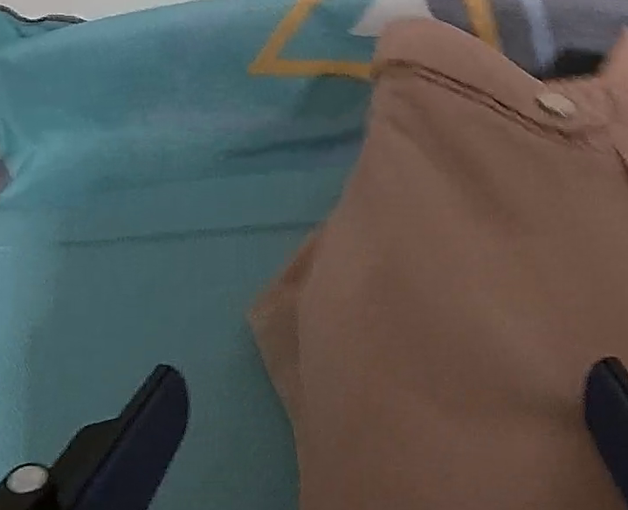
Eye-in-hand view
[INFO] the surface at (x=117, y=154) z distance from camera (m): 0.286
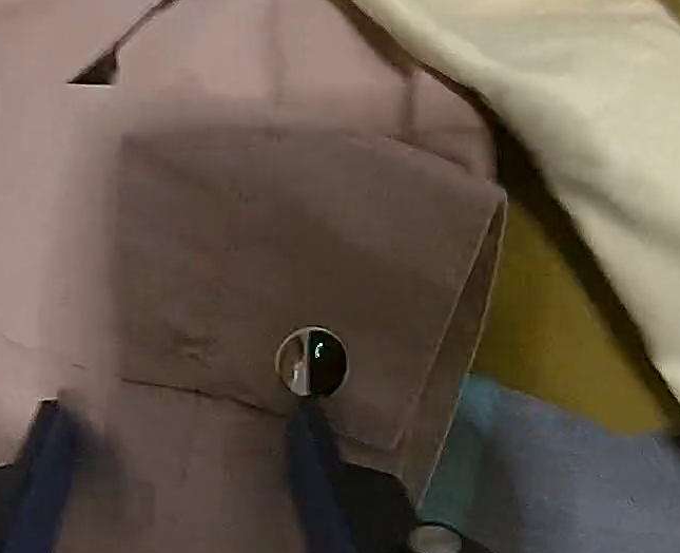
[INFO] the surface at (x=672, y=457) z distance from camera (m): 0.155
